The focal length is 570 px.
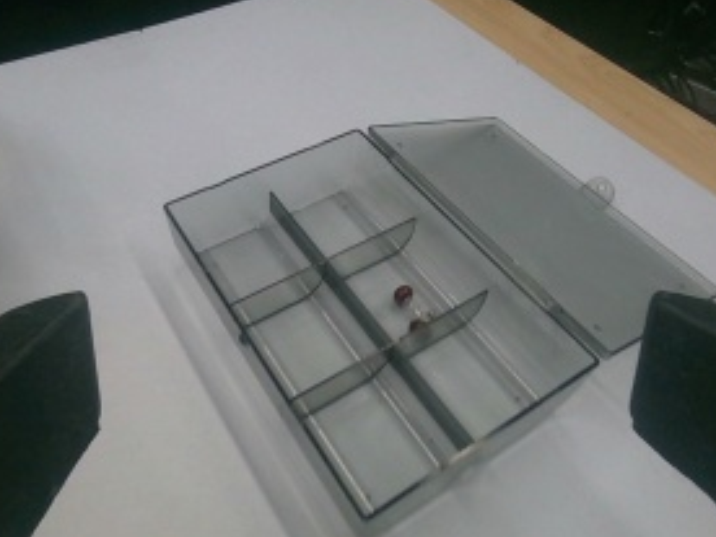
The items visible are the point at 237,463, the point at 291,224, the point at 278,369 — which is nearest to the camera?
the point at 237,463

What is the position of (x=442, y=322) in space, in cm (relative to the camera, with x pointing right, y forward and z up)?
(4.0, 28.0, -2.7)

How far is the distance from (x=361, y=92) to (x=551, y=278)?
20.4 centimetres

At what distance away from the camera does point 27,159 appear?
0.36 m

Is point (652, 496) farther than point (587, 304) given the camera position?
No

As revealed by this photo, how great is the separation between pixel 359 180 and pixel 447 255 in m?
0.09

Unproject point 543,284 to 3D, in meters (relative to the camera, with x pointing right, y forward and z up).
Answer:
(0.104, 0.330, -0.009)

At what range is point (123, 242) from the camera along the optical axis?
32.3 cm

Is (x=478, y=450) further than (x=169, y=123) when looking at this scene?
No

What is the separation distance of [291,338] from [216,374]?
0.04 m

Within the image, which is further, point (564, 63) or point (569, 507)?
point (564, 63)

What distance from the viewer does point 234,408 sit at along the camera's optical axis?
0.27 metres

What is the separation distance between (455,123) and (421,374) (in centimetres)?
20.9

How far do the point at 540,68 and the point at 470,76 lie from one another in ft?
0.25

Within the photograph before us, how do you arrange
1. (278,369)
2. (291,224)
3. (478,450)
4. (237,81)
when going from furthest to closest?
(237,81)
(291,224)
(278,369)
(478,450)

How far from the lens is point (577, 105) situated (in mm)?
440

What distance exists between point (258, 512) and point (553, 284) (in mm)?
203

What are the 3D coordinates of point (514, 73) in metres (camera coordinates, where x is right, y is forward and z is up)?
(0.123, 0.463, 0.155)

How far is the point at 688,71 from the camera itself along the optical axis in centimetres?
146.8

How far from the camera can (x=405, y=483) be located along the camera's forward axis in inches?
9.75

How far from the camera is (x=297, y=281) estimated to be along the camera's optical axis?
11.35 inches

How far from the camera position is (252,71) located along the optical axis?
443 mm

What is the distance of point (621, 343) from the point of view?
0.30 m
